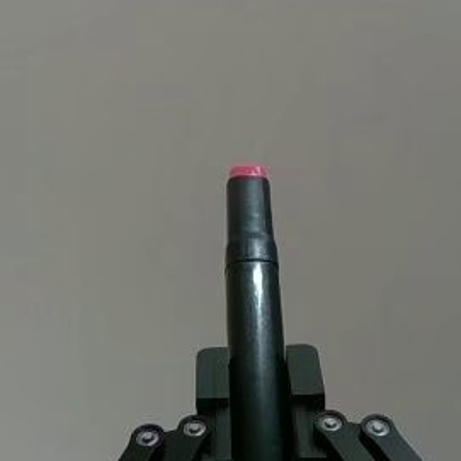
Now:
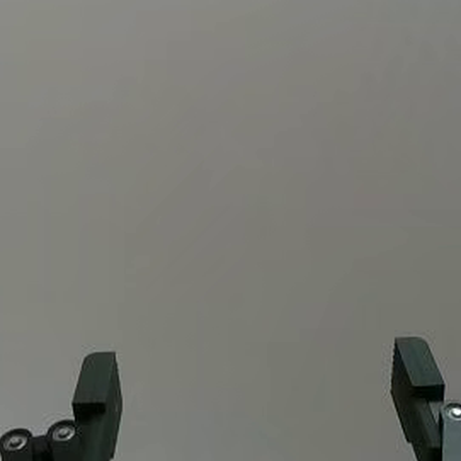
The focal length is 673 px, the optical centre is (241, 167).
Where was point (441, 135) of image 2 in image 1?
out of view
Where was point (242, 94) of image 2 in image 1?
out of view
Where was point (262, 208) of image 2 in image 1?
[384, 110]
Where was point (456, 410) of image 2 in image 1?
on the gripper
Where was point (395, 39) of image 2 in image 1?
out of view
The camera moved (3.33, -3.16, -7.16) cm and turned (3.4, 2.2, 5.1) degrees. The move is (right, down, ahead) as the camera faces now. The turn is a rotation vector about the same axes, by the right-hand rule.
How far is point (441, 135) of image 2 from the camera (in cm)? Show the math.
Same point in image 1: out of view, so can't triangulate
Depth ≈ 30.2 cm
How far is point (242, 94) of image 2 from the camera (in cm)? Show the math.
Same point in image 1: out of view, so can't triangulate
Depth ≈ 34.0 cm
